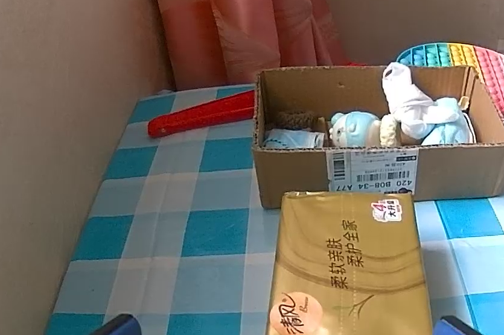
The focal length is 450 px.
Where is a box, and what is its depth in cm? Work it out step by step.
Position in the image: (347, 326)
Opposite edges: (270, 295), (427, 295)
Apparent span = 427 - 270 = 157 px
True span ≈ 9.1 cm
Depth = focal length × true span / apparent span = 450 × 9.1 / 157 = 26.1 cm
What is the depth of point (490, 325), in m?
0.291
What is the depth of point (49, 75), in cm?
34.9
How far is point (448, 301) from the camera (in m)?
0.310
